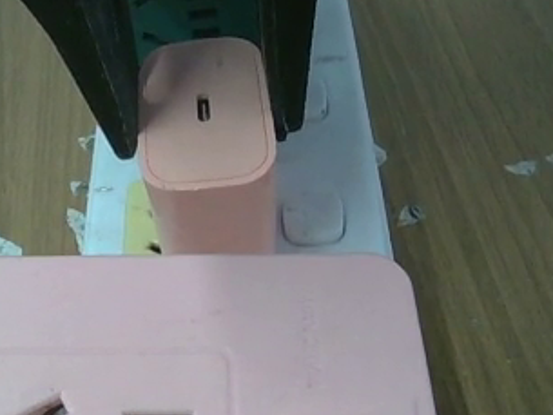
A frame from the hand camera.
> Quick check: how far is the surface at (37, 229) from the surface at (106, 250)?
5.3 cm.
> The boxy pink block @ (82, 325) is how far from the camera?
8.4 cm.
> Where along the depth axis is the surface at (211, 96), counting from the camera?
14.9 cm.
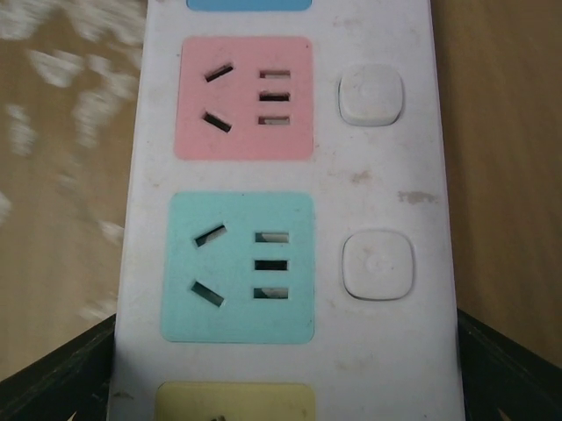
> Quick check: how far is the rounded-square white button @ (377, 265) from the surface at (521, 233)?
6.5 cm.
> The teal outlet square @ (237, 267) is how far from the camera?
7.4 cm.
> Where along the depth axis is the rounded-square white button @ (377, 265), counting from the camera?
7.4 cm.
